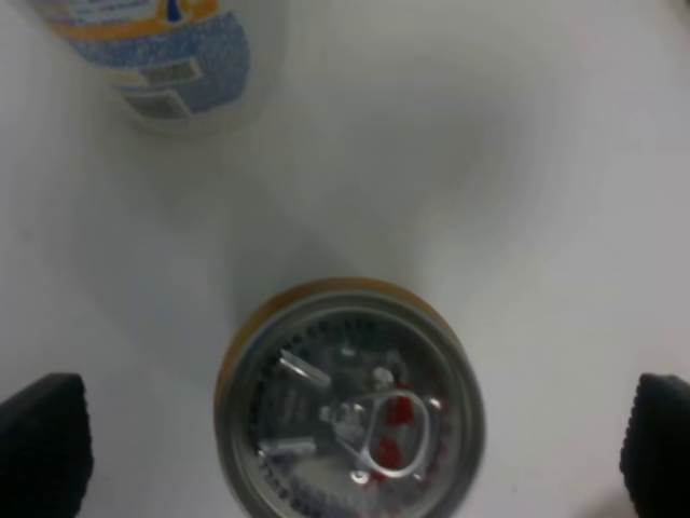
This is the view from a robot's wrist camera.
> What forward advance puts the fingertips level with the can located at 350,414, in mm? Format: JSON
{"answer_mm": 22}
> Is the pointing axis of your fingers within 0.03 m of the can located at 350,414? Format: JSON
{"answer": true}
